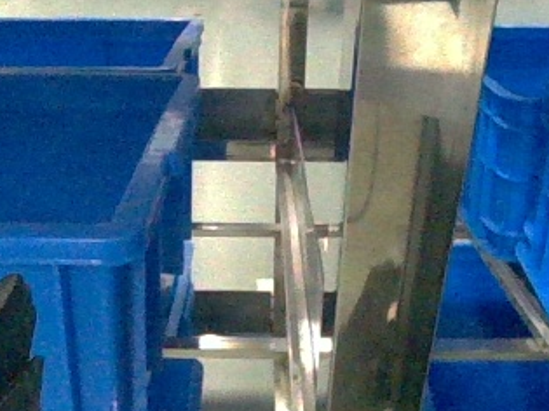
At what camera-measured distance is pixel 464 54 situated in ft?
0.644

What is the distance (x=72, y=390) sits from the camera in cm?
38.4

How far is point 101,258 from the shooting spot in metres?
0.335

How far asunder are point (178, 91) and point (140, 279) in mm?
249

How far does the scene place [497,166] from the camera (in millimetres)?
654

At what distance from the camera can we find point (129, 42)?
991 millimetres

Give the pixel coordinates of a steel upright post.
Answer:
[420,143]

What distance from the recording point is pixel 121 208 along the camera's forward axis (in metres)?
0.366

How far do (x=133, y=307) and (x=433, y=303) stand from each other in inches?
7.70

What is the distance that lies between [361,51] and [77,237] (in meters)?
0.190

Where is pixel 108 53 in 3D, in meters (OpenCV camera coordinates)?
(-0.238, -0.219, 0.993)

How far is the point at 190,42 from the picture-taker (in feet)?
2.738

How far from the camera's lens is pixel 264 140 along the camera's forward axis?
3.417 ft

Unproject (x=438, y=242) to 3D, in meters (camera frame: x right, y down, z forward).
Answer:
(0.055, 0.012, 0.238)
